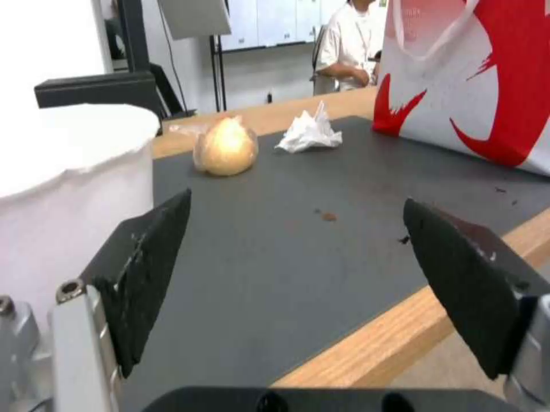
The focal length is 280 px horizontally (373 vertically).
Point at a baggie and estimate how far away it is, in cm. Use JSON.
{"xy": [224, 147], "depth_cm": 38.5}
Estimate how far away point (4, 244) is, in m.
0.15
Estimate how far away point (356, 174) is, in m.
0.39
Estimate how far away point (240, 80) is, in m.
3.11
